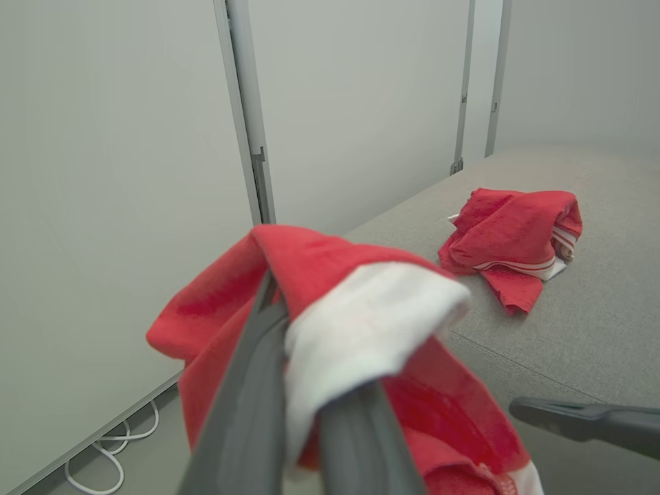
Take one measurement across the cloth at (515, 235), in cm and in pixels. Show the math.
True span ≈ 16.2 cm
Edges: (467, 202), (563, 269)
Span in the image = sqrt((563 - 467)^2 + (269 - 202)^2) = 117 px
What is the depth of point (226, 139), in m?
0.692
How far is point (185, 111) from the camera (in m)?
0.615
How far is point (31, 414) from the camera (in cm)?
54.0
